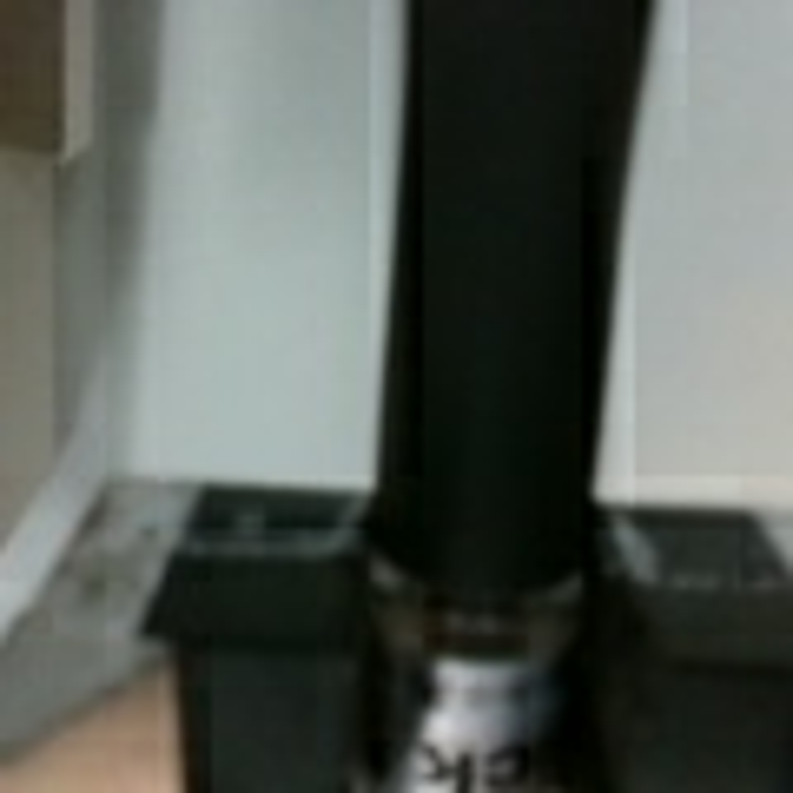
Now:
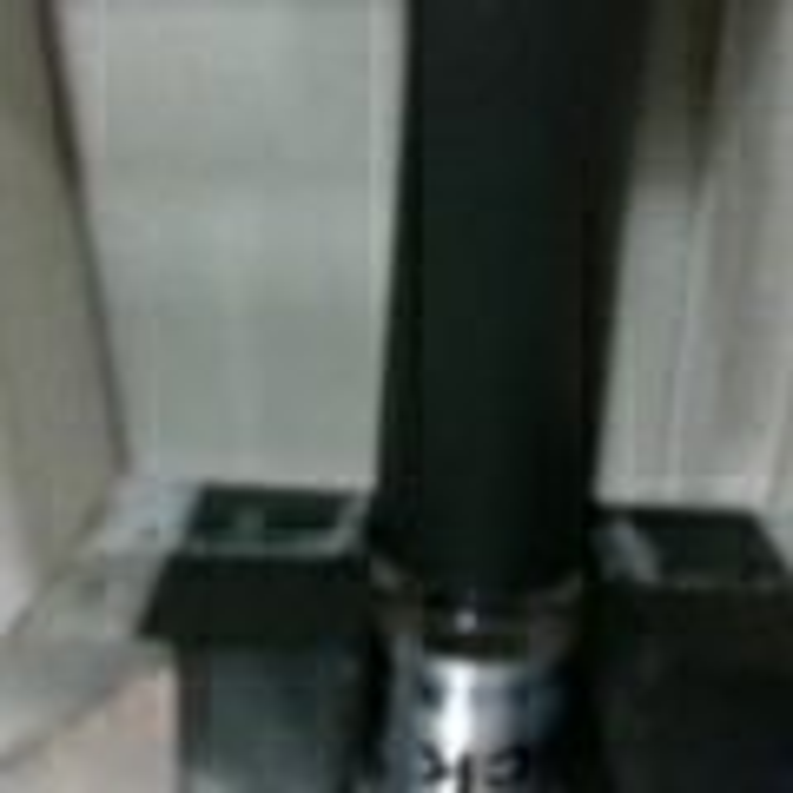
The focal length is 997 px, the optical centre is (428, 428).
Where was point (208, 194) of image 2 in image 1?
out of view
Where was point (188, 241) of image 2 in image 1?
out of view
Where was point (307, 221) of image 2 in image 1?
out of view
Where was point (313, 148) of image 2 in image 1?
out of view
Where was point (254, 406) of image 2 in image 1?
out of view
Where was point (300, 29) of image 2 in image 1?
out of view
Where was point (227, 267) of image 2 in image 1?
out of view
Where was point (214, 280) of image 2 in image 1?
out of view
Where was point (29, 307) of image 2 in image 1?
out of view
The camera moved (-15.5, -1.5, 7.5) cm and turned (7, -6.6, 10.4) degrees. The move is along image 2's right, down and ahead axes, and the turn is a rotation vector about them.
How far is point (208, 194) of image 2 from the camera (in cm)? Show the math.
In image 1: out of view, so can't triangulate
Depth ≈ 8.6 cm
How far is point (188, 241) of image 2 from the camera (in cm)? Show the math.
In image 1: out of view, so can't triangulate
Depth ≈ 8.8 cm
